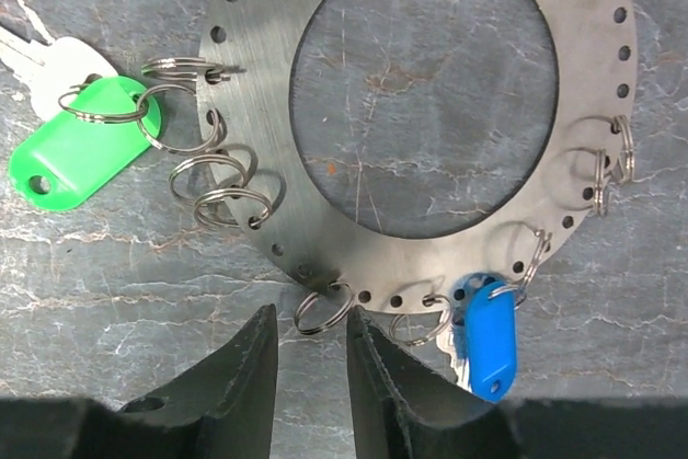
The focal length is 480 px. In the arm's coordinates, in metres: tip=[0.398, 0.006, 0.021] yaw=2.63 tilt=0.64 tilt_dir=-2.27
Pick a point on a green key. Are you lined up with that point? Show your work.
Green key: pixel (65, 161)
Where the gripper would land if lowered vertically: (306, 300)
Offset right in the picture ≈ -0.071 m
Offset up in the picture ≈ 0.047 m
Picture right, in the arm's axes = (cos(yaw), sin(yaw)) = (cos(2.63), sin(2.63)) = (-0.872, 0.490)
Picture up, in the arm's axes = (-sin(yaw), cos(yaw)) = (-0.490, -0.872)
Move = offset right * picture right + offset up * picture up = -0.071 * (-0.872, 0.490) + 0.047 * (-0.490, -0.872) = (0.039, -0.076) m
Goal = tip + move = (0.398, 0.006) + (0.039, -0.076) = (0.437, -0.070) m
Length of the move = sqrt(0.039^2 + (-0.076)^2) = 0.085 m
Lined up (within 0.02 m)? 0.085 >= 0.02, so no
